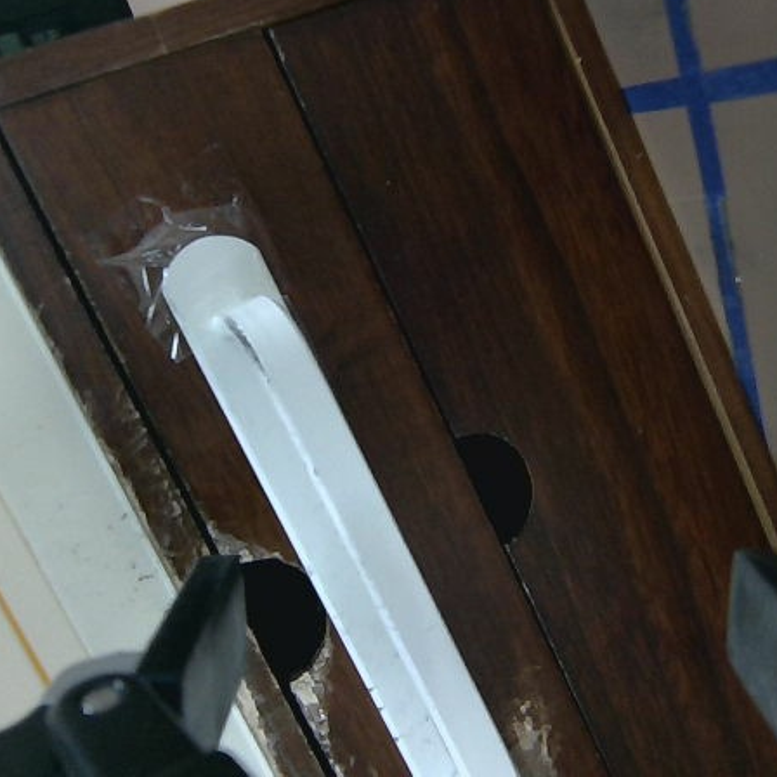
Seen from my wrist camera, is the white bar at (252, 352) above or below my line, and how far? Give it in metres. Round it. Answer: Up 0.03 metres
Compared with the jaws, is the white bar at (252, 352) on the left or the right? Answer: Left
Estimate how far from the lens the white bar at (252, 352) is. Give it in metres. Round it. Answer: ~0.21 metres
